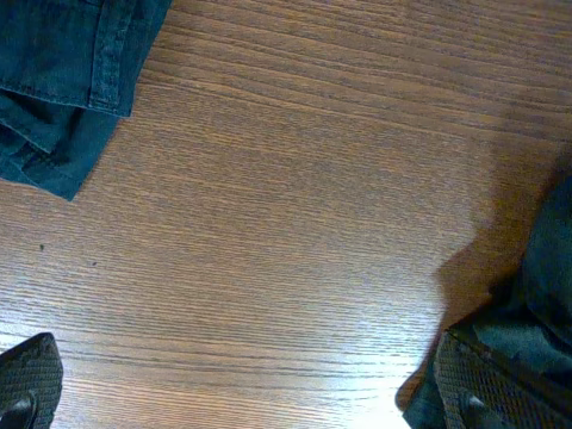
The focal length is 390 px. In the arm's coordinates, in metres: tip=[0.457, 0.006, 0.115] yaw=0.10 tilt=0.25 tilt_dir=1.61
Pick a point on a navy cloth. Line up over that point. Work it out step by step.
Navy cloth: pixel (2, 75)
Where the gripper would land: (246, 231)
Error right in the picture ≈ -0.102 m
Error up in the picture ≈ 0.077 m
Picture right, in the arm's axes = (cos(yaw), sin(yaw)) = (cos(0.10), sin(0.10)) = (0.995, 0.100)
Picture up, in the arm's axes = (-sin(yaw), cos(yaw)) = (-0.100, 0.995)
Move = error right × picture right + error up × picture up = -0.102 × (0.995, 0.100) + 0.077 × (-0.100, 0.995) = (-0.109, 0.066) m
Goal = tip + move = (0.457, 0.006) + (-0.109, 0.066) = (0.348, 0.072) m
Distance to move = √((-0.109)² + 0.066²) = 0.127 m
Lined up before the move (within 0.02 m)? 0.127 ≥ 0.02, so no
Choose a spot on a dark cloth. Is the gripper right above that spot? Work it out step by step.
Dark cloth: pixel (555, 325)
Where the gripper would land: (246, 231)
Error right in the picture ≈ 0.172 m
Error up in the picture ≈ -0.049 m
Picture right, in the arm's axes = (cos(yaw), sin(yaw)) = (cos(0.10), sin(0.10)) = (0.995, 0.100)
Picture up, in the arm's axes = (-sin(yaw), cos(yaw)) = (-0.100, 0.995)
Move = error right × picture right + error up × picture up = 0.172 × (0.995, 0.100) + (-0.049) × (-0.100, 0.995) = (0.176, -0.032) m
Goal = tip + move = (0.457, 0.006) + (0.176, -0.032) = (0.633, -0.026) m
Distance to move = √(0.176² + (-0.032)²) = 0.179 m
Lined up (within 0.02 m)? 0.179 ≥ 0.02, so no
